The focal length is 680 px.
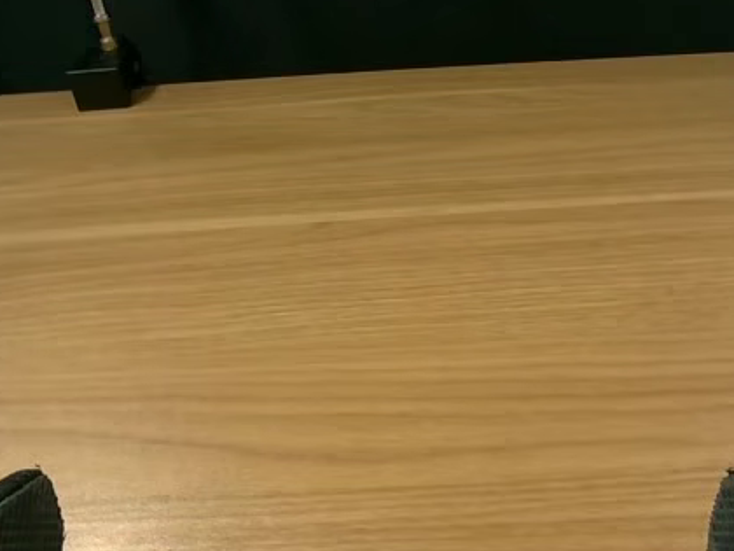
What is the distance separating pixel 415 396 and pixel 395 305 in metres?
0.062

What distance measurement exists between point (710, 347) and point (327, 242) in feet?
0.681

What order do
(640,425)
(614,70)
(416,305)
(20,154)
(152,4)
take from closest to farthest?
1. (640,425)
2. (416,305)
3. (20,154)
4. (614,70)
5. (152,4)

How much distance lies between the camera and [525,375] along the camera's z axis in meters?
0.304

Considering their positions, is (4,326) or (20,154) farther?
(20,154)

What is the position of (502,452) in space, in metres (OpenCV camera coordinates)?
(0.054, 0.071, 0.272)

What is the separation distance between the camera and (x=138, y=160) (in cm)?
49.4

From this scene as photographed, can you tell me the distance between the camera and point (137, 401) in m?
0.309

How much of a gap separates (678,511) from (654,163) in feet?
0.873

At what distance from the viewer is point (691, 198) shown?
0.408 meters

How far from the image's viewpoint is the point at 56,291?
0.377 meters

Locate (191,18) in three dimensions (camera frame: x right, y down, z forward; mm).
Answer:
(-181, -266, 699)

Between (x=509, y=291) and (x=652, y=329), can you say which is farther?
(x=509, y=291)

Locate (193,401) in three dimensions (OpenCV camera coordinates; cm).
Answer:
(-7.7, 5.6, 30.6)

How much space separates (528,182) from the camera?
0.434m

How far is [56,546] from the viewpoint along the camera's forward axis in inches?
3.82

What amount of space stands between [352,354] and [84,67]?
1.291 feet

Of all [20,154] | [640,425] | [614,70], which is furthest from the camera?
[614,70]

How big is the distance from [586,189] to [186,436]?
11.03 inches

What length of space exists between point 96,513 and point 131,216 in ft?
0.717

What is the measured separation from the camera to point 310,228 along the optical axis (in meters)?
0.409

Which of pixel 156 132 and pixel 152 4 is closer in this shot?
pixel 156 132

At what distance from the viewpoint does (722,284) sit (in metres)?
0.343
